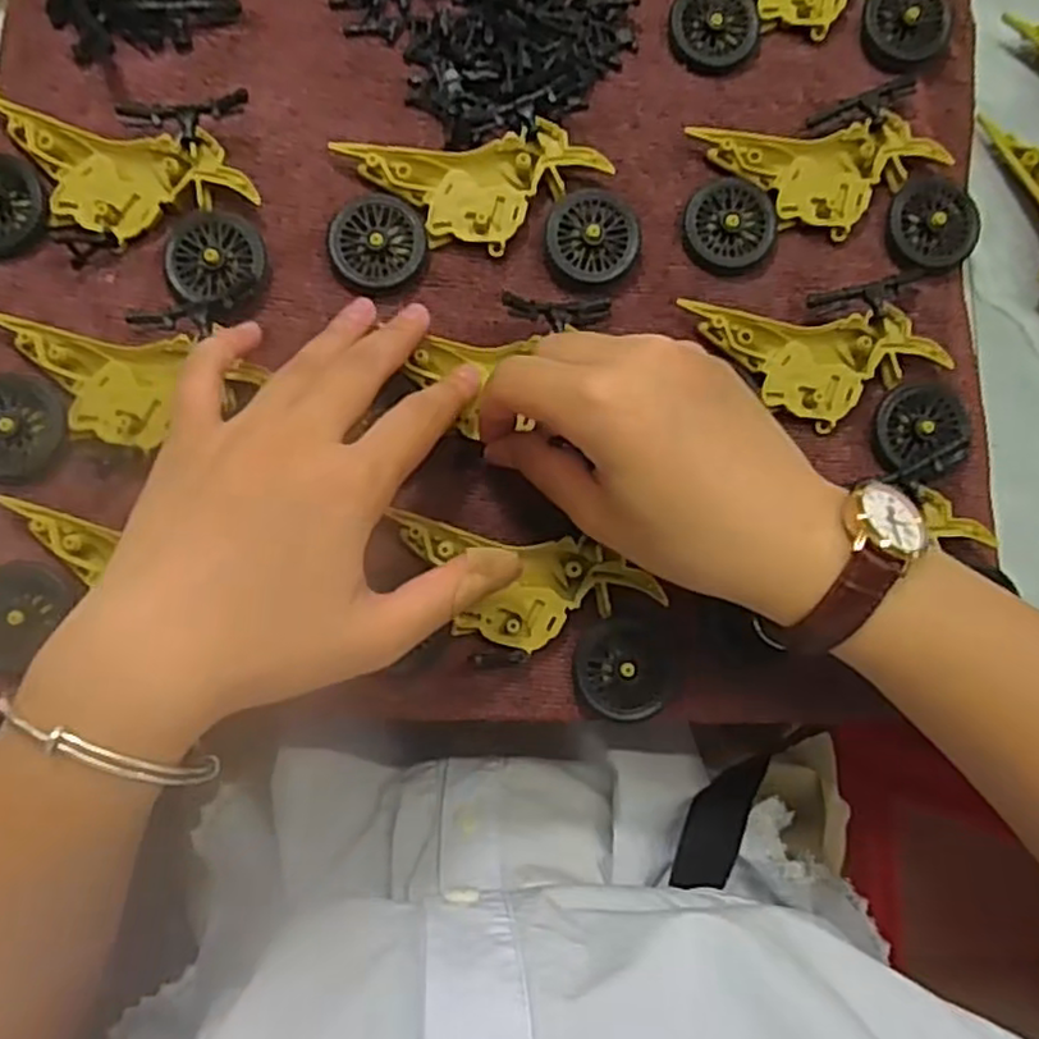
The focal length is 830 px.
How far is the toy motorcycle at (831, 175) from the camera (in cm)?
33.5
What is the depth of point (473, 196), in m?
0.318
